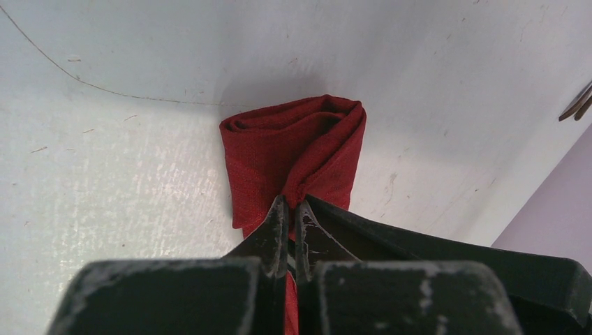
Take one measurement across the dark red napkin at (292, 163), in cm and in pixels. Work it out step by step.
Real size ~ 7.6 cm
Edges: (229, 178), (360, 149)
Apparent size = sqrt((360 - 229)**2 + (178 - 149)**2) = 134 px
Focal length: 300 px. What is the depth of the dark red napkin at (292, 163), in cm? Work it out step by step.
Distance = focal length * real size / apparent size = 300 * 7.6 / 134 = 17.0 cm
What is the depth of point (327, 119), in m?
0.165
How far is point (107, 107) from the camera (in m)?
0.124
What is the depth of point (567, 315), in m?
0.097
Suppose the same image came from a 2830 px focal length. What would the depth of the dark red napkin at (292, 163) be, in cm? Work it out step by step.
Distance = focal length * real size / apparent size = 2830 * 7.6 / 134 = 160.5 cm
